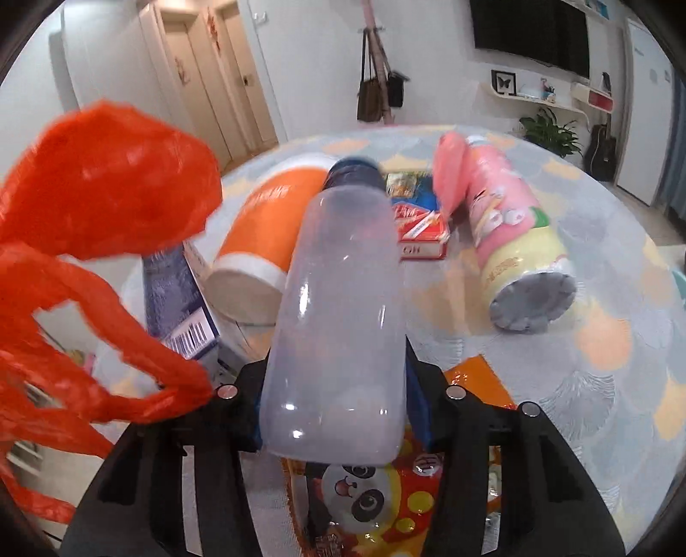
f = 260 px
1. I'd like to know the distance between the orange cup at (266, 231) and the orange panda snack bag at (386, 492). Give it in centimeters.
Around 14.1cm, point to point.
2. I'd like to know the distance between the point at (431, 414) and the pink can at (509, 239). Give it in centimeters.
Around 8.0cm, point to point.
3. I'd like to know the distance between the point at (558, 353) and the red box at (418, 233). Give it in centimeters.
Around 10.9cm, point to point.
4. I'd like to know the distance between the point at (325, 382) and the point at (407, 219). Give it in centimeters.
Around 11.9cm, point to point.
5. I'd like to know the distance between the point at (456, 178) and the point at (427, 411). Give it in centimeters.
Around 12.8cm, point to point.
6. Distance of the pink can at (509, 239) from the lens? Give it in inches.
Somewhere near 3.9in.
